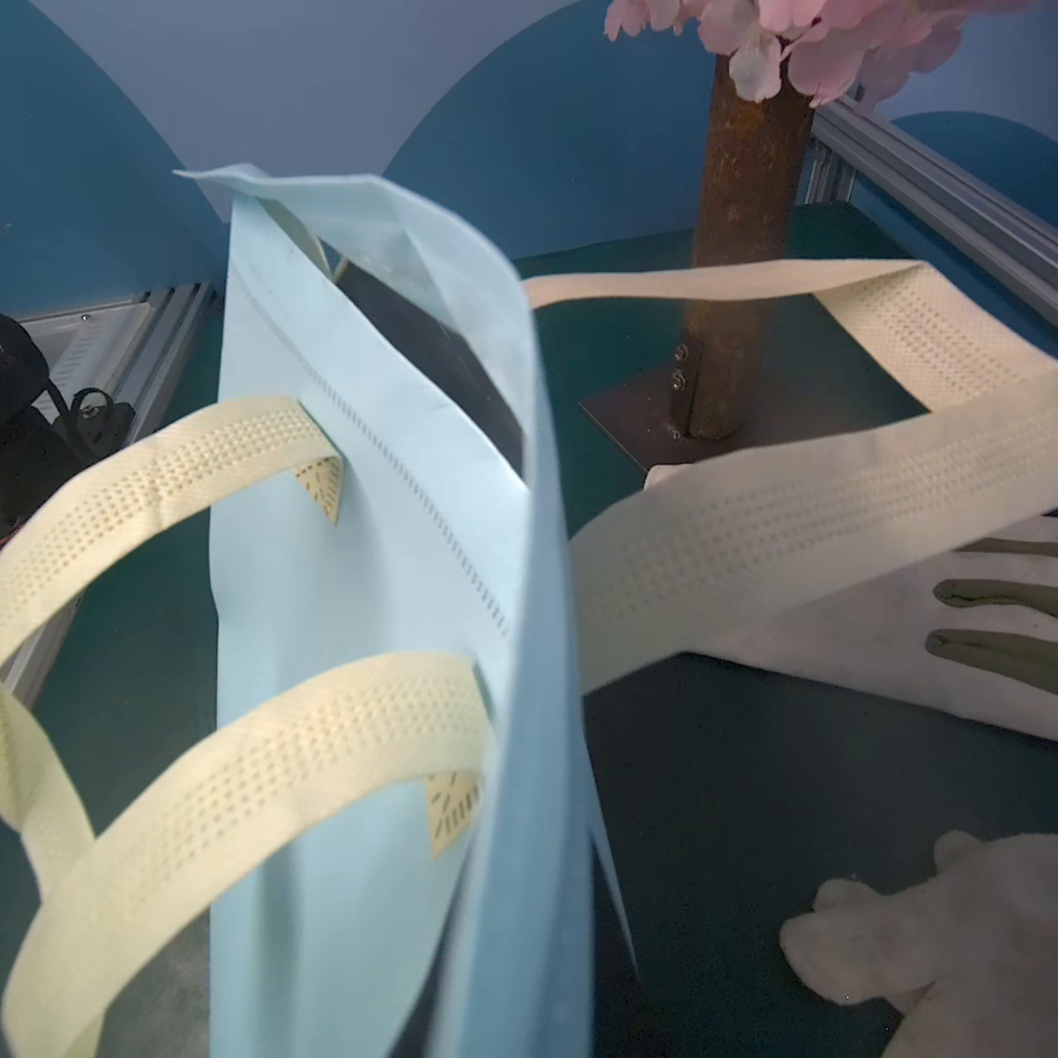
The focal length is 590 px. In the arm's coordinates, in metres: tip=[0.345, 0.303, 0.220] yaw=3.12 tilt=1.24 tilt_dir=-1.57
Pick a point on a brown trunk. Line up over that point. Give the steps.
Brown trunk: at (748, 228)
Spot straight below the gripper: (551, 1013)
Offset right in the image ≈ 0.128 m
Offset up in the image ≈ 0.297 m
Image right, in the arm's axes = (cos(yaw), sin(yaw)) = (cos(3.12), sin(3.12)) = (-1.000, 0.022)
Image up, in the arm's axes = (-sin(yaw), cos(yaw)) = (-0.022, -1.000)
Move = offset right * image right + offset up * image up = 0.128 * (-1.000, 0.022) + 0.297 * (-0.022, -1.000) = (-0.135, -0.294) m
New position = tip + move = (0.345, 0.303) + (-0.135, -0.294) = (0.210, 0.009) m
Length of the move = sqrt((-0.135)^2 + (-0.294)^2) = 0.324 m
Lined up to begin with (within 0.02 m)? 0.324 >= 0.02, so no
